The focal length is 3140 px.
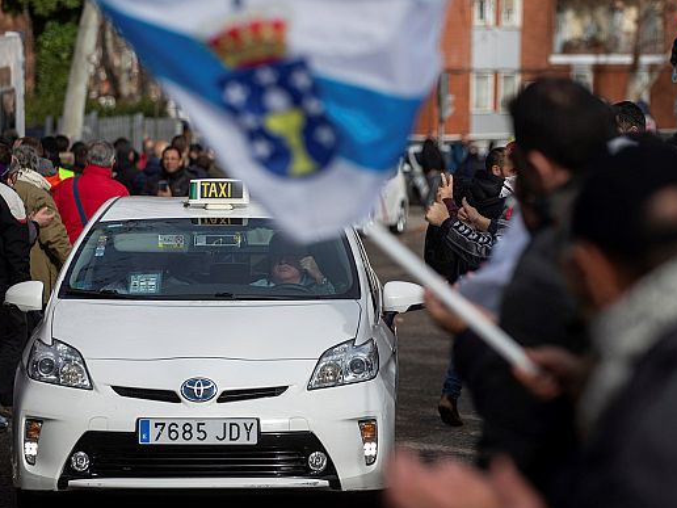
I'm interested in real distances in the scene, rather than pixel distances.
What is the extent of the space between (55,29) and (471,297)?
71011 mm

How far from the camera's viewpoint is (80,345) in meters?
14.2

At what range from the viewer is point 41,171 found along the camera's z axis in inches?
975

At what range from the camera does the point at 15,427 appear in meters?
14.2

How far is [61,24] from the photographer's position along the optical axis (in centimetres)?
7810

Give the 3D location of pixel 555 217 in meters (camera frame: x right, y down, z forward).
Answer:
(0.44, -0.07, 6.38)

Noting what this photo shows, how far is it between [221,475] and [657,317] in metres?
9.02

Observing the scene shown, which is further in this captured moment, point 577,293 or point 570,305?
point 570,305

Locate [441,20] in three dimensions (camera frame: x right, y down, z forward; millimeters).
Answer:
(202, -459, 6170)

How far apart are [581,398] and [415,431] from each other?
45.4 feet

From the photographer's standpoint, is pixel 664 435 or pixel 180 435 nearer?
pixel 664 435

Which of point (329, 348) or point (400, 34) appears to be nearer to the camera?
point (400, 34)

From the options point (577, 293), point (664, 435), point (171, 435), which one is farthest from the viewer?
point (171, 435)

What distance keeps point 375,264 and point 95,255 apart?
2737 centimetres

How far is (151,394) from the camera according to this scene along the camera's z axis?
1378 cm

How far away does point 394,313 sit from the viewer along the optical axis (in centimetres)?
1563

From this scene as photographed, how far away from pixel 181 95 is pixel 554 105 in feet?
3.40

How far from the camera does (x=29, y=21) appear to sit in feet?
255

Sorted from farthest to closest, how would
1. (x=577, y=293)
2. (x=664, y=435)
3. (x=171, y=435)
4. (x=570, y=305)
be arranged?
(x=171, y=435) > (x=570, y=305) > (x=577, y=293) > (x=664, y=435)

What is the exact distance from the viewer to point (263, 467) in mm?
13669

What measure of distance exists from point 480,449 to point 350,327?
8013mm

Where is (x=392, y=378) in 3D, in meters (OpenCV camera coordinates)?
(0.26, 0.59, 14.98)

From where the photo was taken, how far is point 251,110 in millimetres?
5925
